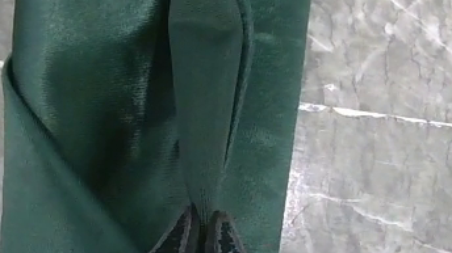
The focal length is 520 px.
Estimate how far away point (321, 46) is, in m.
0.190
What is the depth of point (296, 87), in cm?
18.7
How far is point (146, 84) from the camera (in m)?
0.176
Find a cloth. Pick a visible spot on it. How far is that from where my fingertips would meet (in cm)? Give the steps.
Where the fingertips would meet: pixel (209, 224), depth: about 14.9 cm
Cloth: pixel (154, 67), depth: about 17.6 cm
Forward = object depth - fingertip depth = 17.6 - 14.9 = 2.7 cm
Right of the fingertips: about -2.0 cm
Down from the fingertips: about -5.0 cm
Straight-line distance = sqrt(forward^2 + right^2 + down^2) = sqrt(2.7^2 + (-2.0)^2 + (-5.0)^2) = 6.0 cm
